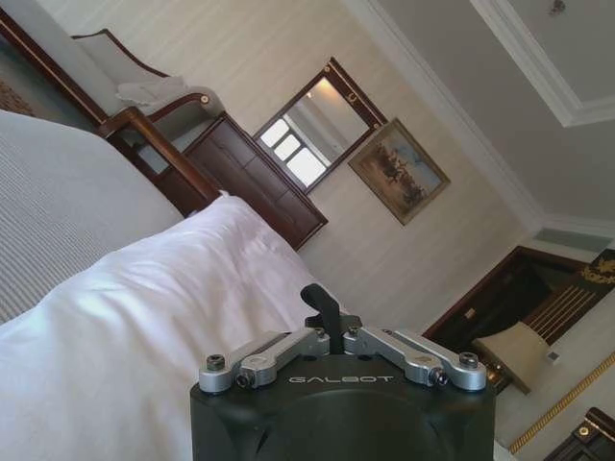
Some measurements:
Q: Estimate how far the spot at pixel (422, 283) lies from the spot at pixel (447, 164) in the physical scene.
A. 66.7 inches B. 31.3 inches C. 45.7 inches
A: C
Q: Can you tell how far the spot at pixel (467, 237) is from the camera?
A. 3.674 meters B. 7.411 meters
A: A
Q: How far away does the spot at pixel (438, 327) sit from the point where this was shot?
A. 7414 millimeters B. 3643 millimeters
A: B
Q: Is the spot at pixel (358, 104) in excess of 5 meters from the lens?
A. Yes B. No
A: B
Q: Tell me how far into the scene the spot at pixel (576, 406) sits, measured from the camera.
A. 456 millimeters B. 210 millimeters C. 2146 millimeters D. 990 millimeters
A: C
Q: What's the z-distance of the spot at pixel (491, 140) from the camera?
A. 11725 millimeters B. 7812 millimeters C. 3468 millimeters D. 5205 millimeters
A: C
